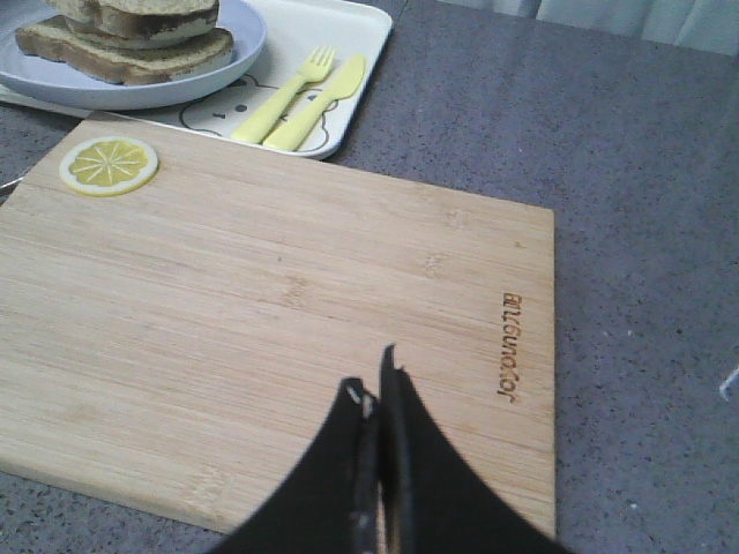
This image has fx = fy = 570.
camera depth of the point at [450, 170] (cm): 42.8
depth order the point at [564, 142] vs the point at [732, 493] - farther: point at [564, 142]
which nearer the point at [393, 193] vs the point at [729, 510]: point at [729, 510]
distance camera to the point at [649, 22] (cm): 62.0
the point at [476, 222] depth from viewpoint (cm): 36.2
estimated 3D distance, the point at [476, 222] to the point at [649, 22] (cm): 42.1
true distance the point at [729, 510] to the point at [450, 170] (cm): 26.8
